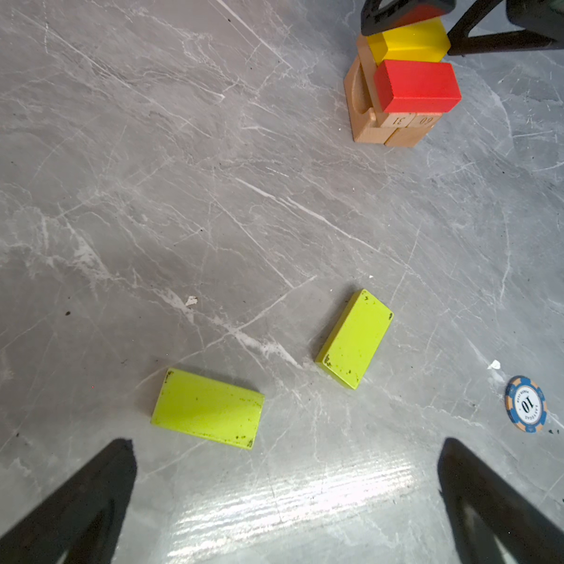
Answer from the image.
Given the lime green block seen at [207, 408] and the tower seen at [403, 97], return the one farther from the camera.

the tower

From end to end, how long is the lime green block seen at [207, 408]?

6 cm

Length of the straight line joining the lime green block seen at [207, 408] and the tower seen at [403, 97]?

23 cm

